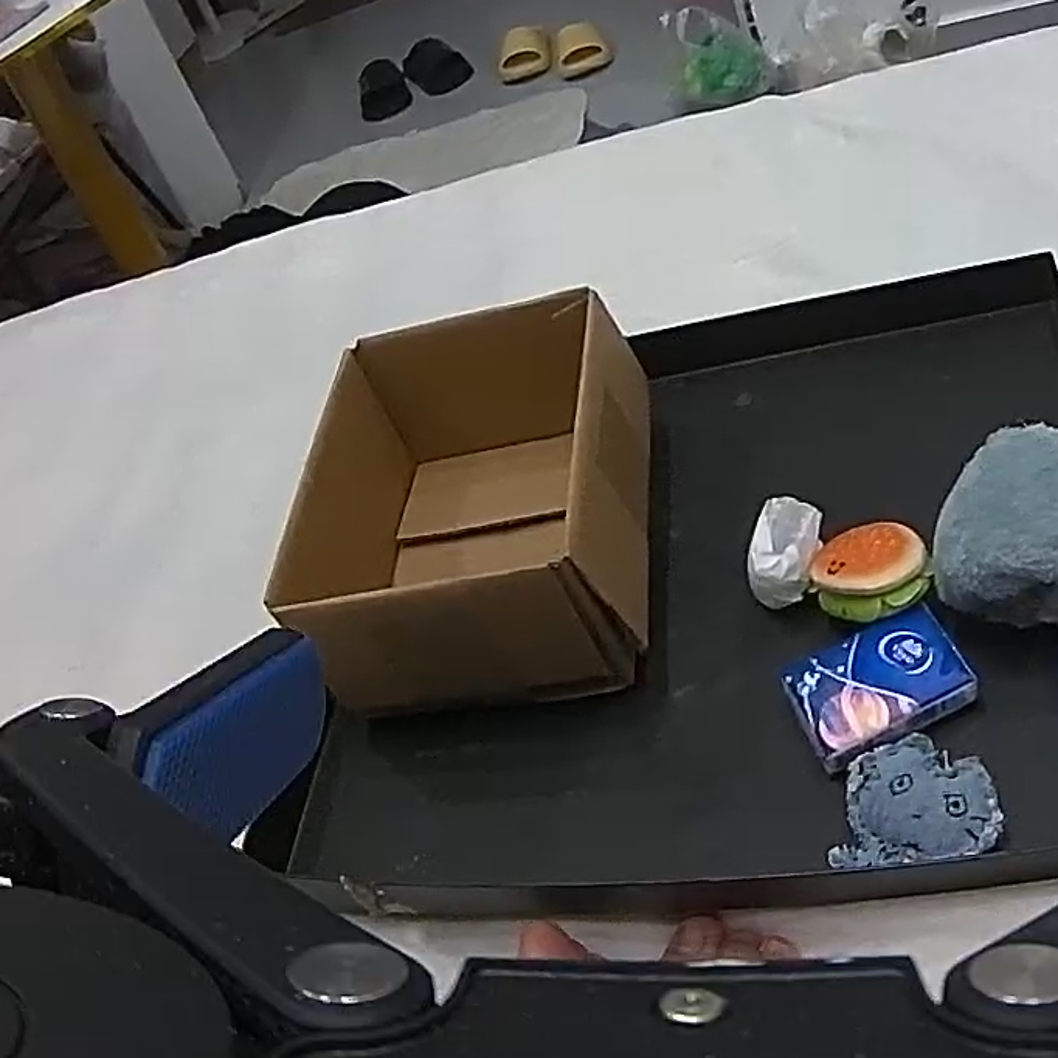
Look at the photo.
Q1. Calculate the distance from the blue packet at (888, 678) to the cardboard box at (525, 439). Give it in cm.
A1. About 27.4 cm.

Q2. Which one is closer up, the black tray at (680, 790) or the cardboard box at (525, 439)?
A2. Closer: the black tray

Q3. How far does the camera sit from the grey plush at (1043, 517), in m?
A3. Maybe 0.434 m.

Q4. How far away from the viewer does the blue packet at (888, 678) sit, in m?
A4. It's roughly 0.455 m from the lens.

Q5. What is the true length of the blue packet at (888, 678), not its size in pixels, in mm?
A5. Maybe 71 mm.

